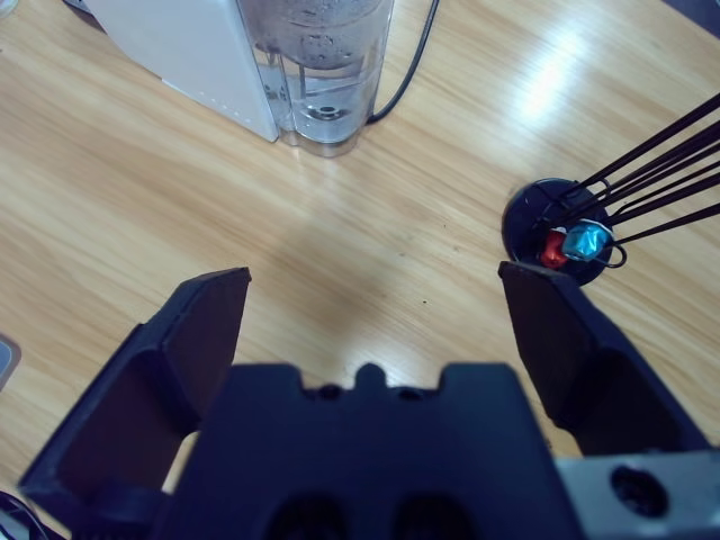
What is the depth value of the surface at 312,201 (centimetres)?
Its depth is about 31.8 cm.
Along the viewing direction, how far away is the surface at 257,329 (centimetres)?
I'd say 29.8 cm.
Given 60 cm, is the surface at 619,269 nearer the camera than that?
yes
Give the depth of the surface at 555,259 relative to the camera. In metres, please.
Roughly 0.295 m.
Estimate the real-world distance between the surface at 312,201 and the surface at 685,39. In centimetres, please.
My estimate is 49.3 cm.
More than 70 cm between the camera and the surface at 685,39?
no
